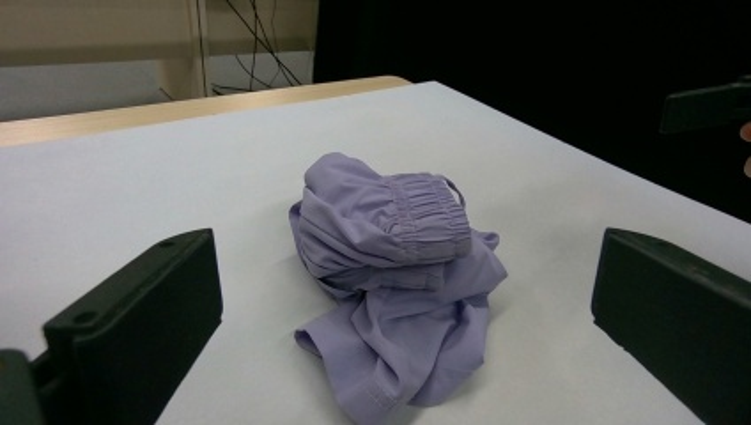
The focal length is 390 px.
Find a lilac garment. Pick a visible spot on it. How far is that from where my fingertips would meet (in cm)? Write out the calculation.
Where the fingertips would meet: pixel (408, 238), depth ≈ 11.4 cm
Lilac garment: pixel (395, 266), depth ≈ 19.8 cm
Forward = object depth - fingertip depth = 19.8 - 11.4 = 8.4 cm
Right of the fingertips ≈ 0.1 cm
Down from the fingertips ≈ 2.0 cm
Straight-line distance = √(forward² + right² + down²) = √(8.4² + 0.1² + 2.0²) = 8.6 cm
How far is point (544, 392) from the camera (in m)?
0.233
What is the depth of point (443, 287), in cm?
22.2
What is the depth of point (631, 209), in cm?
43.5
